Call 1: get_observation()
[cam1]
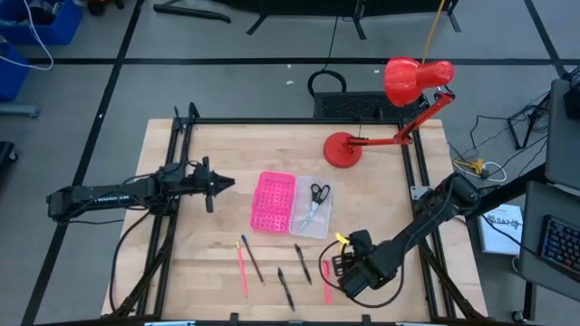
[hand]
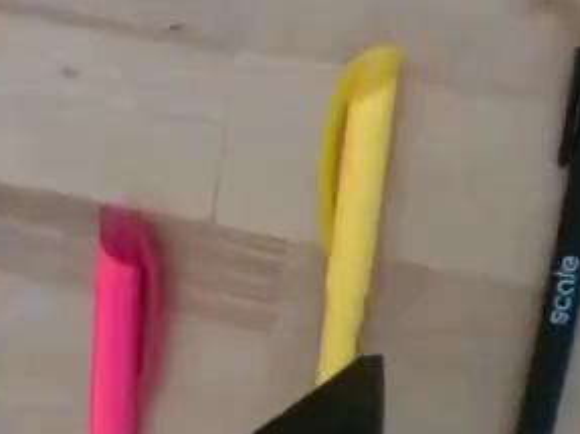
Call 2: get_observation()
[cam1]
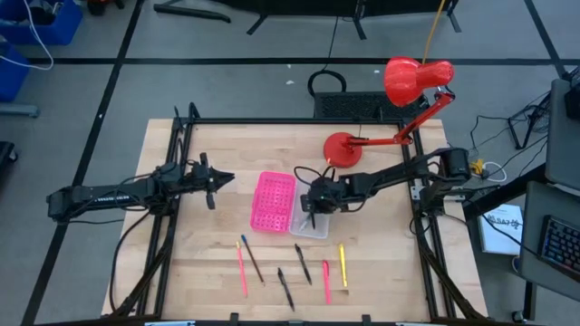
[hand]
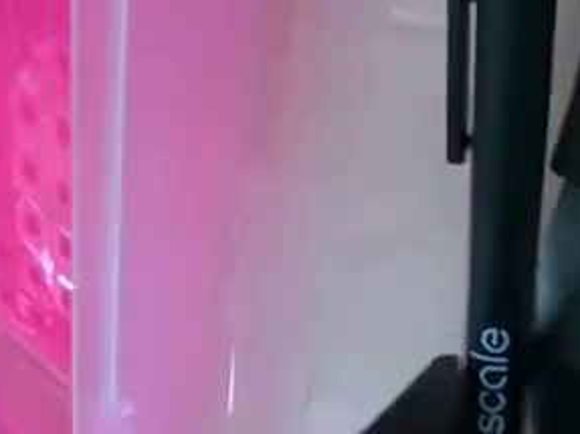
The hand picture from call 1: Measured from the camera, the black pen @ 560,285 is 15.3 cm away.
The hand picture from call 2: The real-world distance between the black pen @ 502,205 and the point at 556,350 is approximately 3.3 cm.
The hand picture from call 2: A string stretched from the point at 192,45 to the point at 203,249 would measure 4.4 cm.
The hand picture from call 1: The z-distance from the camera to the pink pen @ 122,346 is 17.9 cm.
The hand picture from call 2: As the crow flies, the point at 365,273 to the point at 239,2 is 5.6 cm.
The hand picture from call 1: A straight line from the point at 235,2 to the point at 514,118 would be 7.5 cm long.
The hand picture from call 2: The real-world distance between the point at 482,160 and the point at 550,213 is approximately 2.1 cm.
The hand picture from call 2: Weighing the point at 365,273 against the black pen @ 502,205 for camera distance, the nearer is the black pen @ 502,205.
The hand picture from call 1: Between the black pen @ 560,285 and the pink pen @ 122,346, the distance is 11.3 cm.
